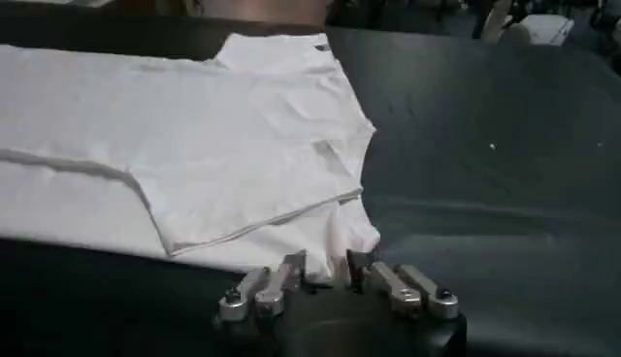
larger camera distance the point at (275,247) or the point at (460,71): the point at (460,71)
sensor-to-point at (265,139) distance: 37.0 centimetres
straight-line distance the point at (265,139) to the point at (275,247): 16.3 centimetres
